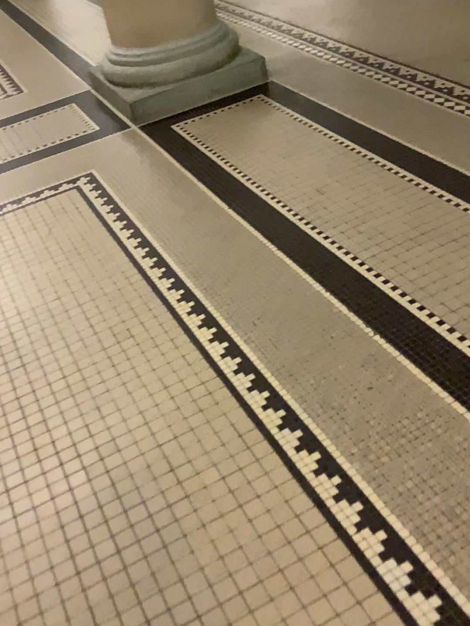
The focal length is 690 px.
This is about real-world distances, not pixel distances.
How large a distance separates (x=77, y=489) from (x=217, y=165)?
160 cm

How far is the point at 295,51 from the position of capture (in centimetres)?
380

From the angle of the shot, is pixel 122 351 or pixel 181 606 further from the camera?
pixel 122 351

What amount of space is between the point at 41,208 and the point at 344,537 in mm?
1970

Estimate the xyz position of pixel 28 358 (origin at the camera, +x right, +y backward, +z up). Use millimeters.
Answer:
(-603, -2010, -133)

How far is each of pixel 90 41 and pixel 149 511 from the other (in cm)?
410

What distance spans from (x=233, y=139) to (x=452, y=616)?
7.31 feet

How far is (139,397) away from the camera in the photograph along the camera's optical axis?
5.90 feet

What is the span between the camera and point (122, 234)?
8.18ft

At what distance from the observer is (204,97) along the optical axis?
337cm

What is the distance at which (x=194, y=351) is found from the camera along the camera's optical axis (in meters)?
1.90

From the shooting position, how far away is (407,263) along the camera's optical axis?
2.05m

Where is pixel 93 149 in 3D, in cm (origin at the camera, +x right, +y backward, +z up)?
(-66, -321, 76)

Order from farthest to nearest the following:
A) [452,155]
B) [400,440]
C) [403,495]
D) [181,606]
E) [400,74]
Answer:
[400,74]
[452,155]
[400,440]
[403,495]
[181,606]

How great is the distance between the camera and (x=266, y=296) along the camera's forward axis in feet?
6.69

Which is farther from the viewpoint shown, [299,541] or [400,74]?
[400,74]

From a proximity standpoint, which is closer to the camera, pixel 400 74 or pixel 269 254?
pixel 269 254

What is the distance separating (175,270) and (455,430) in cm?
106

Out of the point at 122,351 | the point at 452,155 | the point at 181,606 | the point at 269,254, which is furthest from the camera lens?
the point at 452,155

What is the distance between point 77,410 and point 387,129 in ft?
5.77

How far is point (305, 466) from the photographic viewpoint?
1.52 m

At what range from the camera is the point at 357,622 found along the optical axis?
1220mm

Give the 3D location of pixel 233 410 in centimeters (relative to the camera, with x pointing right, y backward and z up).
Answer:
(0, -170, -24)
